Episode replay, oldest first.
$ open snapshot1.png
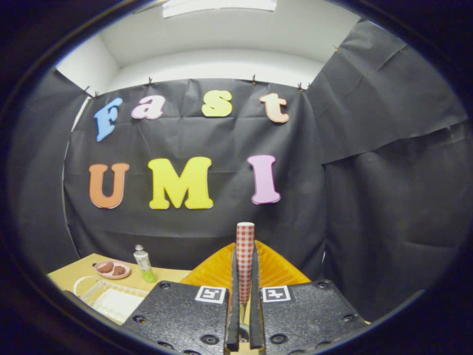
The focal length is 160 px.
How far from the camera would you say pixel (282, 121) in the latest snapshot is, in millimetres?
945 mm.

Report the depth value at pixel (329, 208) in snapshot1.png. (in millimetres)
863 mm.

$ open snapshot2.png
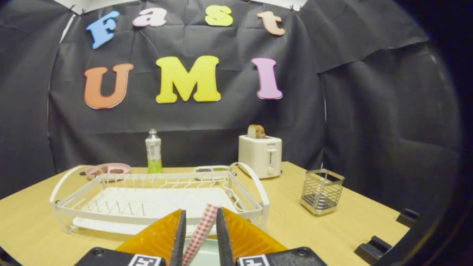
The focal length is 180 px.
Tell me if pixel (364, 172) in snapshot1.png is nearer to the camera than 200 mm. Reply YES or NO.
NO.

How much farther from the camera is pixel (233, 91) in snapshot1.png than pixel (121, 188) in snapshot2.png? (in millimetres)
510 mm.

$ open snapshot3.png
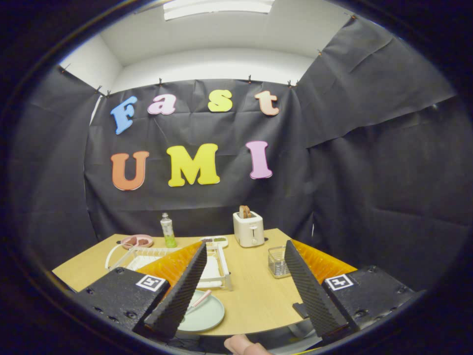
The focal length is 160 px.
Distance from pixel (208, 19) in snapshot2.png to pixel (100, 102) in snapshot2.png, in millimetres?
897 mm.

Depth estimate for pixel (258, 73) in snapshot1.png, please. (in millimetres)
993 mm.

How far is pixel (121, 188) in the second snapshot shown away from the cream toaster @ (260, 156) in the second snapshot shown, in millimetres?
501 mm.

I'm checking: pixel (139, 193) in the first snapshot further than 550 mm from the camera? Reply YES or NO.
YES.

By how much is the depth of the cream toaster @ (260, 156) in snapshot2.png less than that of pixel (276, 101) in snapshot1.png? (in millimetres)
320 mm.

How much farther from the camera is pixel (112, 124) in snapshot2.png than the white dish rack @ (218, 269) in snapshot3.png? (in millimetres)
247 mm.

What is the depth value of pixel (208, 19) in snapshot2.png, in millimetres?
905 mm.

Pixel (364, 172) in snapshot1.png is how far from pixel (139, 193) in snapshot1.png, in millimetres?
1140 mm.

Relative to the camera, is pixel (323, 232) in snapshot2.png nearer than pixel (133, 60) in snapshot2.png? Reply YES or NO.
YES.

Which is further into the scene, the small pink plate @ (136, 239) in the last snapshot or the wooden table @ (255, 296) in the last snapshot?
The small pink plate.

